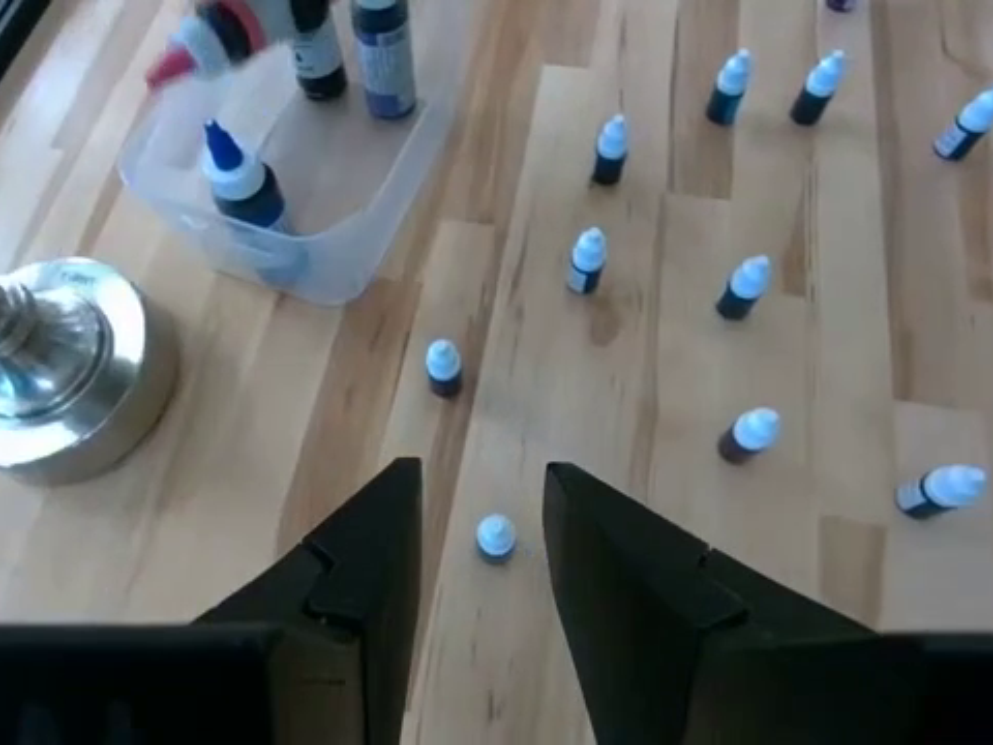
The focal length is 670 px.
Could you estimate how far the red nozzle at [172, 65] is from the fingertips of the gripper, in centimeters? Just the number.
31.9
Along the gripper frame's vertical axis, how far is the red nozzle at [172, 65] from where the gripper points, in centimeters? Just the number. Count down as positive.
-9.0
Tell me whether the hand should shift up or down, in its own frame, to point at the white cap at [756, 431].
down
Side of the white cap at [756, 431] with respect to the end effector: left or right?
right
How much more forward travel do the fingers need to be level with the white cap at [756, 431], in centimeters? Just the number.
20.1
